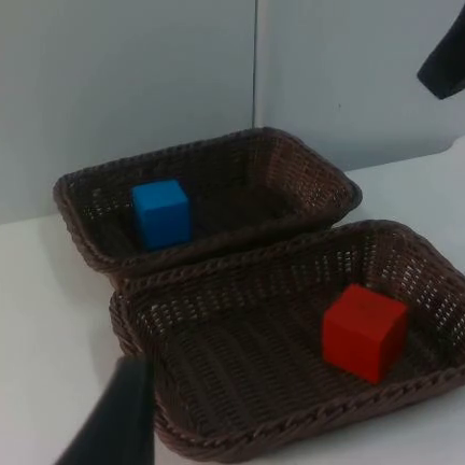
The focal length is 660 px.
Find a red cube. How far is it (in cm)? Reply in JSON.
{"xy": [364, 324], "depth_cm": 52.3}
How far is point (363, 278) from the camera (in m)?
0.64
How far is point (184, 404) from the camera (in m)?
0.53
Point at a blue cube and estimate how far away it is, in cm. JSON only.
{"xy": [160, 201], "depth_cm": 67.7}
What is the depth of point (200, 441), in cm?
44.5
